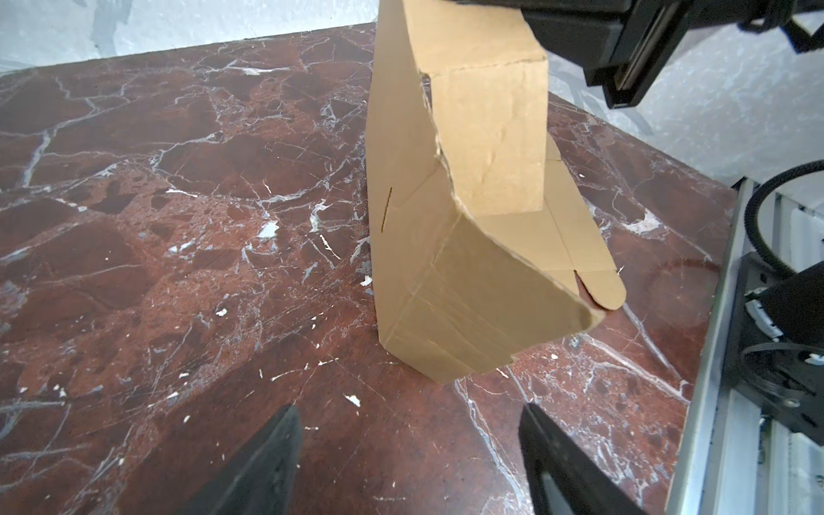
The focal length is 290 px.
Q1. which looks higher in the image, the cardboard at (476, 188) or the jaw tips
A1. the cardboard at (476, 188)

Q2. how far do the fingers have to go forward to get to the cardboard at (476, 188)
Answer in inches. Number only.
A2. 2.3

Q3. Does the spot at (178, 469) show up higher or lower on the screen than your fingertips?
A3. lower

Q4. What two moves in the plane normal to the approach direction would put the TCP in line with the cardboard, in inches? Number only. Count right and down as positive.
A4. [1.1, -2.2]

